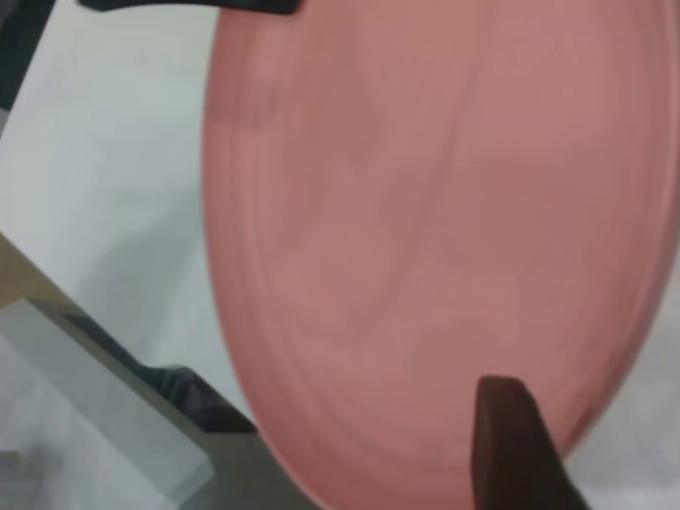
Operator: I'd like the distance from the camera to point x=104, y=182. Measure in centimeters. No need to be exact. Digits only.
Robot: 63
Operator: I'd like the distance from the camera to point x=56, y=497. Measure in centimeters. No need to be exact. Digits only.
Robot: 110
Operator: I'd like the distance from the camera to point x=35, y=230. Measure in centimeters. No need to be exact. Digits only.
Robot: 69
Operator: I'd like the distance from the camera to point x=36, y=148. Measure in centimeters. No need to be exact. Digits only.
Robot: 72
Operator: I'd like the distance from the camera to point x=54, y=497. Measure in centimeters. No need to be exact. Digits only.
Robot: 111
